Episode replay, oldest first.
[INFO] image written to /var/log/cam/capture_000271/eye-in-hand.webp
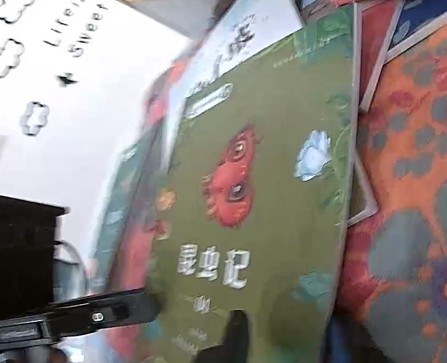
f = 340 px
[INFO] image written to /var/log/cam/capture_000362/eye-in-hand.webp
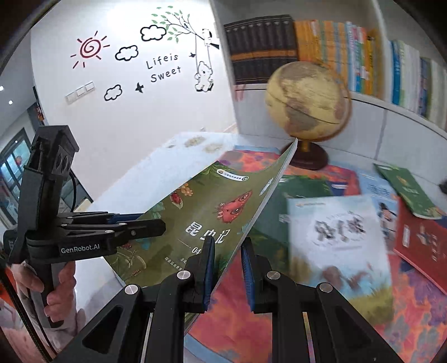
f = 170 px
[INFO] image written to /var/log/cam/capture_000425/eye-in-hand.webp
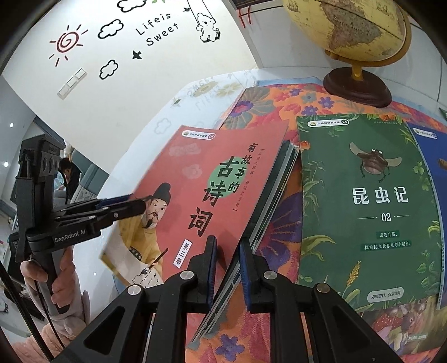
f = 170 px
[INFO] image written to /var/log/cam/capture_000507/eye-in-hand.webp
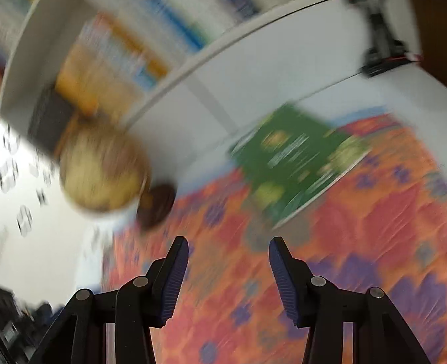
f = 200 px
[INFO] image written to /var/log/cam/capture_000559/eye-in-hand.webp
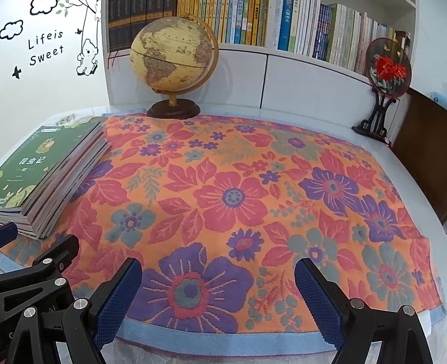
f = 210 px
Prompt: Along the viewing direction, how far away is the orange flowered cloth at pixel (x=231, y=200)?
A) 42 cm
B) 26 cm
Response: B)

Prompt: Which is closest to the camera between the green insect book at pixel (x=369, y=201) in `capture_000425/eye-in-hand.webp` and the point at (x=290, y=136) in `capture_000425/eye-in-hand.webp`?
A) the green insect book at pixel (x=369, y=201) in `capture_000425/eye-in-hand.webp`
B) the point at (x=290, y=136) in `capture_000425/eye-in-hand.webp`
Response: A)

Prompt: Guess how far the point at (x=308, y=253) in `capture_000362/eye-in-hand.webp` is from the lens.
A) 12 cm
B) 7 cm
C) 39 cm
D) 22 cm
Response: D)

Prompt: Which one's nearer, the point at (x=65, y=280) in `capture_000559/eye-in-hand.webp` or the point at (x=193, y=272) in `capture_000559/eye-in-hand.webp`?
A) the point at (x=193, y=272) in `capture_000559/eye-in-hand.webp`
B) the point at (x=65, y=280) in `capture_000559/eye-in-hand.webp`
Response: B)

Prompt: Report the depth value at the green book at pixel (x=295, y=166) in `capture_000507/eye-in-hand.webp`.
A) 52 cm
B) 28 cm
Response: B)

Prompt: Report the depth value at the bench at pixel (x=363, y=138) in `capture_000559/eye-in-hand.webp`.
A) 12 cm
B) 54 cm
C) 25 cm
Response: B)

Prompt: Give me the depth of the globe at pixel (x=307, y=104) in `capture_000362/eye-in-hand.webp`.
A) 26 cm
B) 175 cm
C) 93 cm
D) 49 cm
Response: A)

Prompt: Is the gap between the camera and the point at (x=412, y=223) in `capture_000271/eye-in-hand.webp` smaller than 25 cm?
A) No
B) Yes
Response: B)

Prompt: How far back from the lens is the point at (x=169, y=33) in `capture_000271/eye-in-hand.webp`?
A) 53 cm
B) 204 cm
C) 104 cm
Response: B)

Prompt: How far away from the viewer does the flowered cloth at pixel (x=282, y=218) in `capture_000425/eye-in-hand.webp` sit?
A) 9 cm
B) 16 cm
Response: B)

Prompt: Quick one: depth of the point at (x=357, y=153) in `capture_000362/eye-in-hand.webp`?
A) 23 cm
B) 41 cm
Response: B)

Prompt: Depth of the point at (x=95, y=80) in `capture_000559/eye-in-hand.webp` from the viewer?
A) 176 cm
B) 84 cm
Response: A)

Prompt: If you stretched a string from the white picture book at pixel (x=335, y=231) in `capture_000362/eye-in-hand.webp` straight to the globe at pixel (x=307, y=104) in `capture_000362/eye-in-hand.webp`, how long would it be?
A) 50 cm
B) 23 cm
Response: B)

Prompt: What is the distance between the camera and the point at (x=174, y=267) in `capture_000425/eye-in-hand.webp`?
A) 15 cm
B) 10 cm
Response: A)

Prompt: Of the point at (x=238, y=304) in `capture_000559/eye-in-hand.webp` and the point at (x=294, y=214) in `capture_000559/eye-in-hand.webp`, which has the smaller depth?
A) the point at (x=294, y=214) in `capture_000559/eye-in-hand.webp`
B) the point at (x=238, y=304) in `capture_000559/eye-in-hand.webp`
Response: B)

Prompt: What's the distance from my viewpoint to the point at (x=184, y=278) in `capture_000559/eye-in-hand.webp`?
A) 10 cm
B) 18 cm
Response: B)

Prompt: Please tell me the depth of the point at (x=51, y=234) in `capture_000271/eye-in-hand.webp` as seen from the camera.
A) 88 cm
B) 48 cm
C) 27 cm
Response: C)

